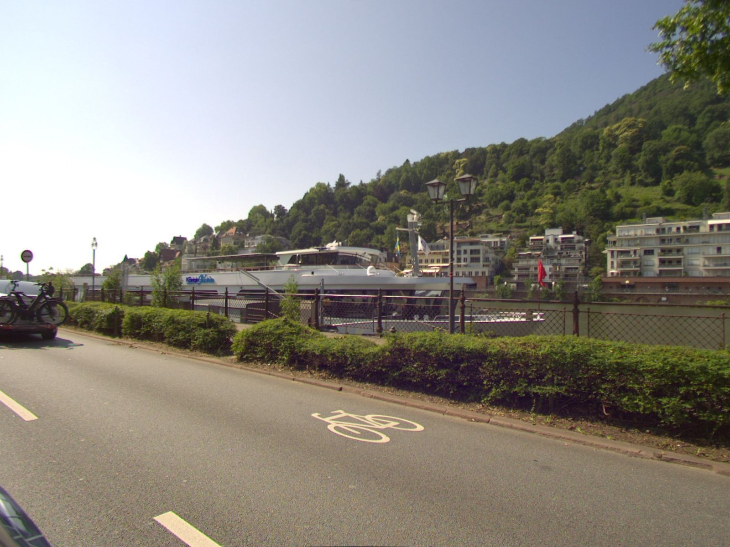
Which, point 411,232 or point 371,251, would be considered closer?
point 411,232

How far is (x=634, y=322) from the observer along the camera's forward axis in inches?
327

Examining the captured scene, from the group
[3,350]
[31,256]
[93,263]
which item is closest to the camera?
[3,350]

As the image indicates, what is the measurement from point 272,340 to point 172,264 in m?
14.8

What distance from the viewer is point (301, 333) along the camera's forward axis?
8.47 metres

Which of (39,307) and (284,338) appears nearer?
(284,338)

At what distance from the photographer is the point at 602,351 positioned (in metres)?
5.07

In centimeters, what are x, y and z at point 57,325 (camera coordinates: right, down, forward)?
(-794, 130, 1164)

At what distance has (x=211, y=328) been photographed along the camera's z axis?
10420mm

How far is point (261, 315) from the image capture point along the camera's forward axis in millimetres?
15872

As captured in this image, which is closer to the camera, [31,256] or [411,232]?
[31,256]

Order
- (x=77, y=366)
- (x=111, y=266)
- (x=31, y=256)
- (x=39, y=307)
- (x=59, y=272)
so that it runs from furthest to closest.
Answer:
1. (x=59, y=272)
2. (x=111, y=266)
3. (x=31, y=256)
4. (x=39, y=307)
5. (x=77, y=366)

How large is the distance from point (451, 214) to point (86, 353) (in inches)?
345

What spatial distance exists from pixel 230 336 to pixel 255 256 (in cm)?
2348

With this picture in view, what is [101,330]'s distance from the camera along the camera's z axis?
1434 centimetres

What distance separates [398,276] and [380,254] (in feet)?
14.3

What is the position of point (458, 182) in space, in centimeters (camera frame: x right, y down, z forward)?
(206, -195, 1004)

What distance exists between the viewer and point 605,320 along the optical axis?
8754 millimetres

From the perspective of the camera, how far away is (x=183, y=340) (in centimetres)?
1080

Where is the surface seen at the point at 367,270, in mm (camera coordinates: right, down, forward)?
(158, -168, 28813)

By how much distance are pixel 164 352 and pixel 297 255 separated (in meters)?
21.4

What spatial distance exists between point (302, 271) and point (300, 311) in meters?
16.7

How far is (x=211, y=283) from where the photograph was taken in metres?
33.6
